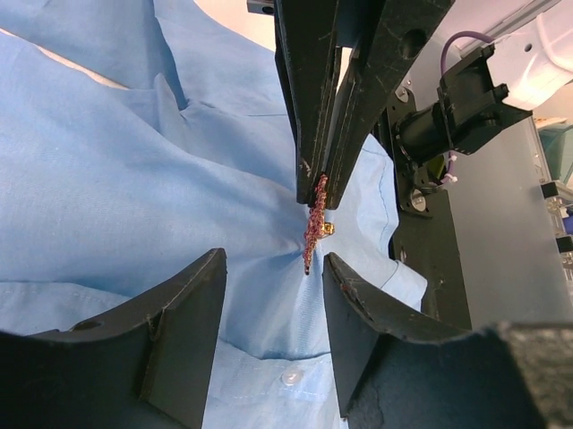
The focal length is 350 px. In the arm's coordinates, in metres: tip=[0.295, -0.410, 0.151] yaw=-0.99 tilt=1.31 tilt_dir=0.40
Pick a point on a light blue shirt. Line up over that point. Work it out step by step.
Light blue shirt: pixel (112, 222)
Going straight down, the gripper lands at: (234, 274)
Offset right in the image ≈ -0.059 m
Offset up in the image ≈ 0.022 m
Image right, in the arm's axes = (cos(yaw), sin(yaw)) = (cos(-0.99), sin(-0.99)) = (0.549, -0.836)
Image up, in the arm's axes = (-sin(yaw), cos(yaw)) = (0.836, 0.549)
Move = offset right × image right + offset up × image up = -0.059 × (0.549, -0.836) + 0.022 × (0.836, 0.549) = (-0.014, 0.061) m
Goal = tip + move = (0.295, -0.410) + (-0.014, 0.061) = (0.281, -0.349) m
Length of the move = √((-0.014)² + 0.061²) = 0.063 m
Lined up before moving (within 0.02 m)? 0.063 ≥ 0.02, so no
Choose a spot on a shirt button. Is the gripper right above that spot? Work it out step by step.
Shirt button: pixel (293, 375)
Going straight down, the gripper lands at: (234, 274)
Offset right in the image ≈ 0.038 m
Offset up in the image ≈ -0.049 m
Image right, in the arm's axes = (cos(yaw), sin(yaw)) = (cos(-0.99), sin(-0.99)) = (0.549, -0.836)
Image up, in the arm's axes = (-sin(yaw), cos(yaw)) = (0.836, 0.549)
Move = offset right × image right + offset up × image up = 0.038 × (0.549, -0.836) + (-0.049) × (0.836, 0.549) = (-0.020, -0.059) m
Goal = tip + move = (0.295, -0.410) + (-0.020, -0.059) = (0.275, -0.469) m
Length of the move = √((-0.020)² + (-0.059)²) = 0.062 m
Lined up (within 0.02 m)? 0.062 ≥ 0.02, so no
